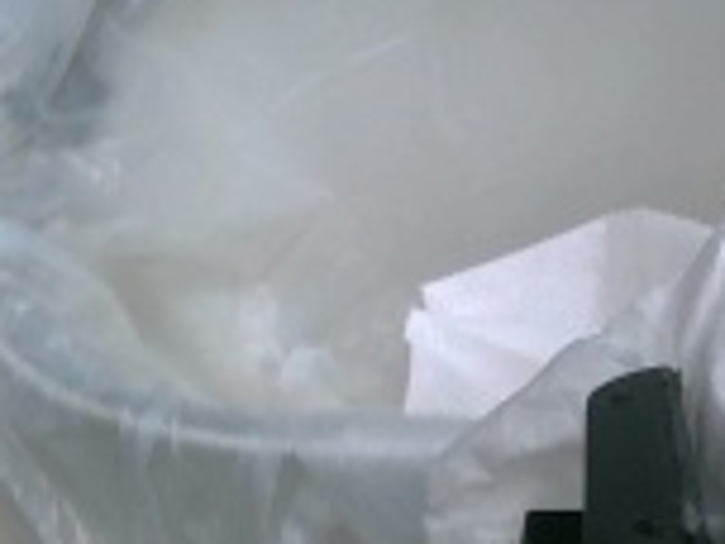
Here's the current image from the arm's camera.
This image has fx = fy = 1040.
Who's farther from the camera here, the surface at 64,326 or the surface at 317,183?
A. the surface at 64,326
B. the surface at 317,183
B
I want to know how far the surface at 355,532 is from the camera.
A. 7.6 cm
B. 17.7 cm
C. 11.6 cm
B
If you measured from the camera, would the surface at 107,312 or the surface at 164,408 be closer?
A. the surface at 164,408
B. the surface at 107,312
A
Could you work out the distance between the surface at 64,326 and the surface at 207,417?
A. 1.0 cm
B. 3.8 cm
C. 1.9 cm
B
